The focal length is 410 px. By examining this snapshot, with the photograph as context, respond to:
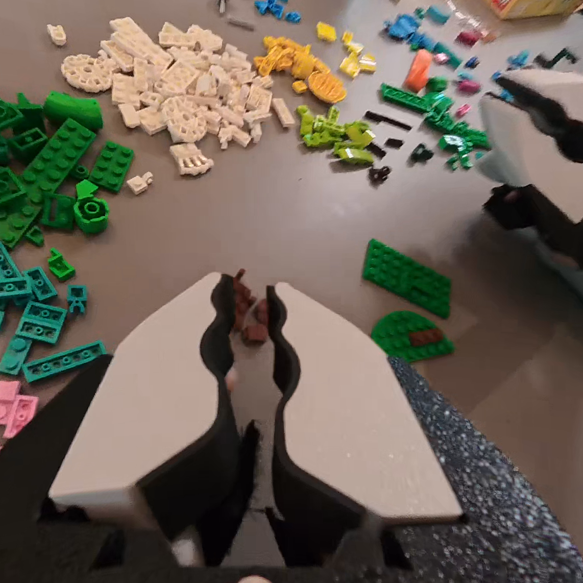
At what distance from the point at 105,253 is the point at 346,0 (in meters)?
0.391

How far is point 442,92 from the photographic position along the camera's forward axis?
0.432 meters

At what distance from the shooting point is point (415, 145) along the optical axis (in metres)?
0.367

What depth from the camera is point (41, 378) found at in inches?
6.06

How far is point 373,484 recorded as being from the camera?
6.7 cm

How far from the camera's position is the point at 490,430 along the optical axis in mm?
253

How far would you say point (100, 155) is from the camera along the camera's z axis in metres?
0.220

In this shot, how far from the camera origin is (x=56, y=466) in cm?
6.3

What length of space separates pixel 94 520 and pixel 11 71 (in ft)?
0.863

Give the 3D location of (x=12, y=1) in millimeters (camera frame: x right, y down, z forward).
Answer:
(-173, -178, 249)

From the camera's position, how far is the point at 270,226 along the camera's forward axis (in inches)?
9.99

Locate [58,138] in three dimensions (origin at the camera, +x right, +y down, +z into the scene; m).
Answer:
(-0.121, -0.078, 0.206)

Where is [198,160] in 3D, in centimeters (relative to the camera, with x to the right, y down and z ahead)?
(-5.8, -7.8, 24.9)

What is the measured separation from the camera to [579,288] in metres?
0.353
